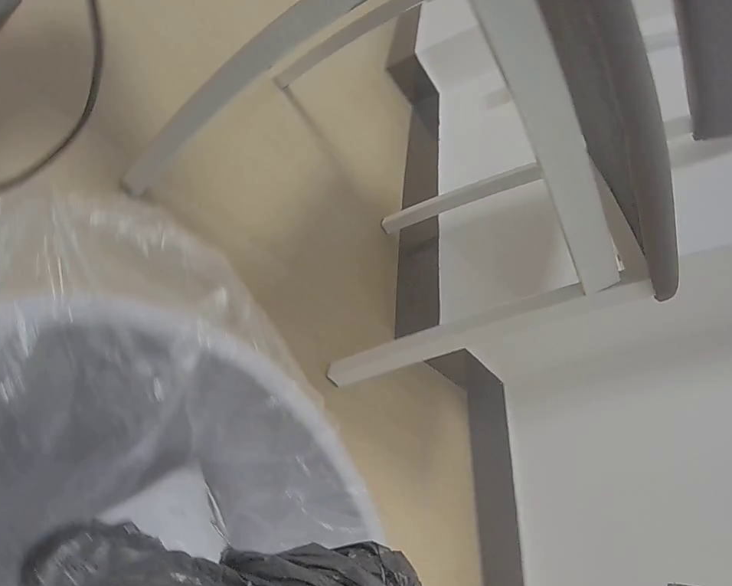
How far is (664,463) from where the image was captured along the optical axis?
0.532m

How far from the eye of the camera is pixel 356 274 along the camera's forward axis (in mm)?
709

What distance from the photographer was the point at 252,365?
163 mm

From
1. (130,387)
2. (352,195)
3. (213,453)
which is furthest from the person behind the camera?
(352,195)

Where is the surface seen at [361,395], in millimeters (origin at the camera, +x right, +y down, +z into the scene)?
(-9, 156, 608)

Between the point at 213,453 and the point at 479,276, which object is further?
the point at 479,276

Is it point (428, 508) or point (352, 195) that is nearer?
point (428, 508)

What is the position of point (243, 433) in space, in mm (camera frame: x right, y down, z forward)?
(-58, 61, 175)

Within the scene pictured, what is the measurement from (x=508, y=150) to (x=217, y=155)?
1.952 feet

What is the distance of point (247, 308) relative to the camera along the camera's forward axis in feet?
1.593

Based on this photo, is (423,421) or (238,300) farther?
(423,421)

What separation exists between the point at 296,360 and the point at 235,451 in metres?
0.347

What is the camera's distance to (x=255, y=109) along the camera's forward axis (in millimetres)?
619

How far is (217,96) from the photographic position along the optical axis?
1.070ft

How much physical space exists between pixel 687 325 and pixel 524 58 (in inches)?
25.43

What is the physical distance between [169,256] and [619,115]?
424mm

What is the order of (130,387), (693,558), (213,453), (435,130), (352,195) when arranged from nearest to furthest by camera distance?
(130,387), (213,453), (693,558), (352,195), (435,130)

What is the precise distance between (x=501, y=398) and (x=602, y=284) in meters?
0.533

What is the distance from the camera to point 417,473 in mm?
643

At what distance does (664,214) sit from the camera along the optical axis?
0.862 ft

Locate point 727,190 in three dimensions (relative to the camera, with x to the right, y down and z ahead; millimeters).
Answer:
(542, -204, 470)

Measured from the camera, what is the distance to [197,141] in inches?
19.94

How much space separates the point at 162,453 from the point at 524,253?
60.5cm
